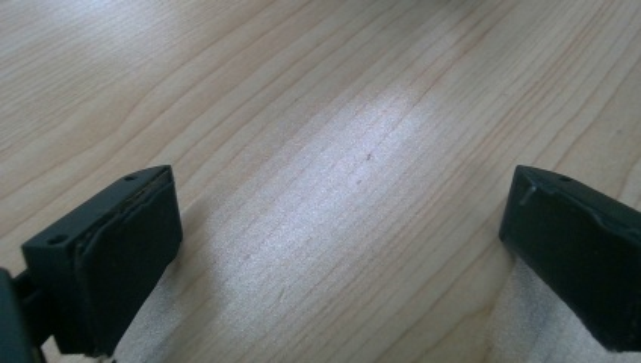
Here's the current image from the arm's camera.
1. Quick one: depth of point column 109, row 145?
11.0 cm
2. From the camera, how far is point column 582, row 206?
6.3 cm
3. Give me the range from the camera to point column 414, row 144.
11.0 cm
